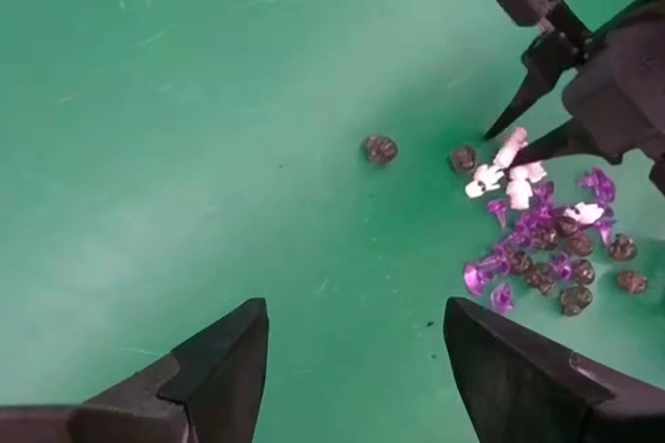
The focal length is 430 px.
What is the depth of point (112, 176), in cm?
24.0
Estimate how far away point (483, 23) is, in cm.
37.5
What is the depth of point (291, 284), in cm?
26.4
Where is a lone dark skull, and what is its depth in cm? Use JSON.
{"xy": [380, 148], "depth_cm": 29.4}
